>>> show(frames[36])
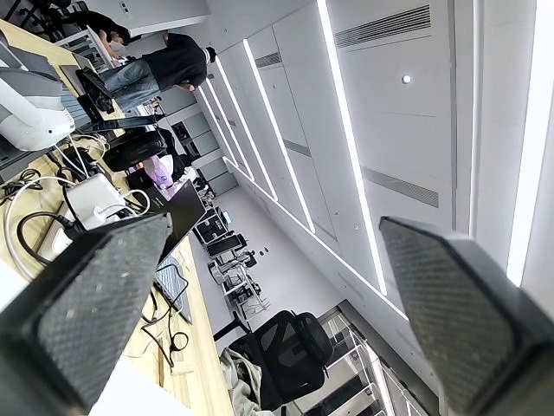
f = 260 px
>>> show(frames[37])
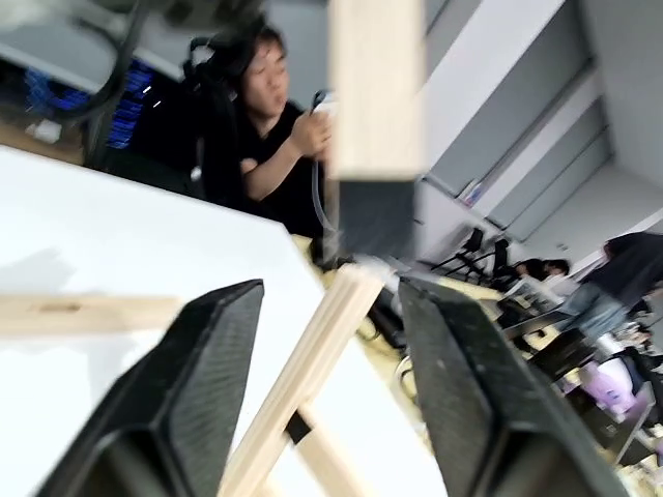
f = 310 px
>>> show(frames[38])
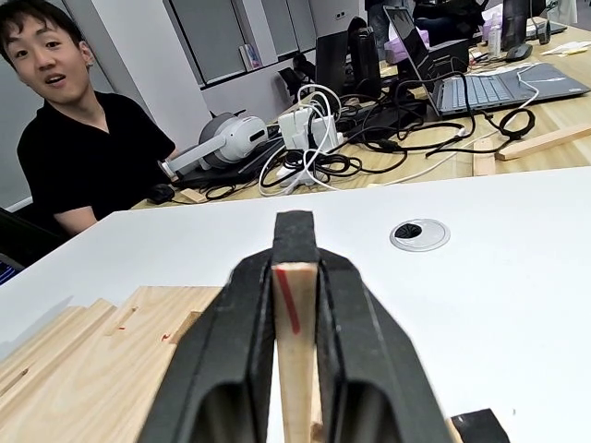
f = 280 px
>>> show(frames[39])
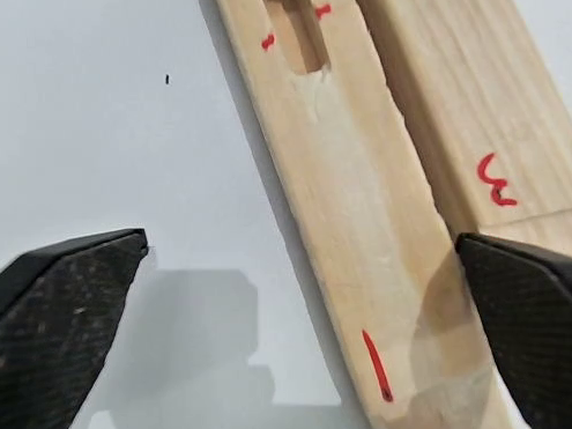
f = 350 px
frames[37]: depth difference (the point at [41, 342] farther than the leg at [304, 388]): 0.08 m
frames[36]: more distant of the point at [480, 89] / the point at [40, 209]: the point at [480, 89]
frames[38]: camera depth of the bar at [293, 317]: 0.08 m
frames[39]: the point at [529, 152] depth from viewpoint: 0.11 m
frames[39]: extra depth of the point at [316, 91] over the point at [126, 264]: 0.02 m
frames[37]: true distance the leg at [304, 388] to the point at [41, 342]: 0.25 m
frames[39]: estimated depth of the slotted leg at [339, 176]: 0.10 m
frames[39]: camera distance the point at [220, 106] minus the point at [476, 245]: 0.04 m
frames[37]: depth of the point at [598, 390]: 0.89 m
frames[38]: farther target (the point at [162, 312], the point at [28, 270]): the point at [28, 270]
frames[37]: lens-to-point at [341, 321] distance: 0.19 m
